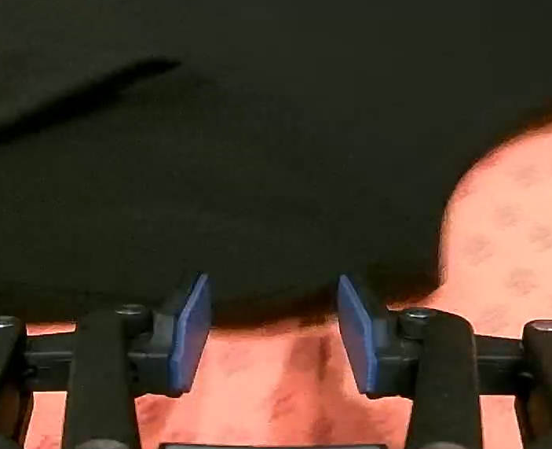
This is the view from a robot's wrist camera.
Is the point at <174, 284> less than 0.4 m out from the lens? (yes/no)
Yes
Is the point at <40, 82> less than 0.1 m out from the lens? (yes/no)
No
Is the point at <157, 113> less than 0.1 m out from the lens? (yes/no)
No
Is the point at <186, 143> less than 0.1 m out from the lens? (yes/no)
No
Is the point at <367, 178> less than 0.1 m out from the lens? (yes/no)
No
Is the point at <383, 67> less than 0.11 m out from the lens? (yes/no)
No
